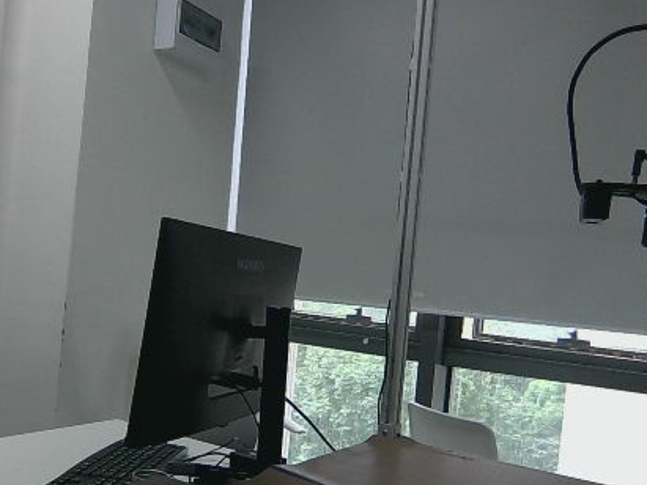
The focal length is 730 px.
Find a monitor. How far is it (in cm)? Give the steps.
Position in the image: (213, 361)
Edges: (206, 429), (238, 234)
Apparent span = √((238 − 206)² + (429 − 234)²) = 198 px
Actual span ≈ 31.4 cm
Depth = focal length × actual span ÷ apparent span = 730 × 31.4 ÷ 198 = 115.8 cm
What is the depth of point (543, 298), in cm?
241.7
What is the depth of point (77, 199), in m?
2.327
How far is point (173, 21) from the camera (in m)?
2.593
